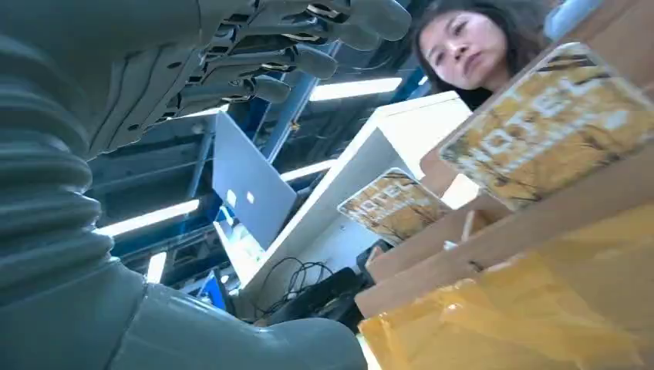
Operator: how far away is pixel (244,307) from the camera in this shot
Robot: roughly 102.7cm
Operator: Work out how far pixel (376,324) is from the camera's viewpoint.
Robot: roughly 19.7cm
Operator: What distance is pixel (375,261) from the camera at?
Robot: roughly 22.2cm
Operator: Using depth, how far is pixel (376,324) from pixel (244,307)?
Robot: roughly 92.8cm
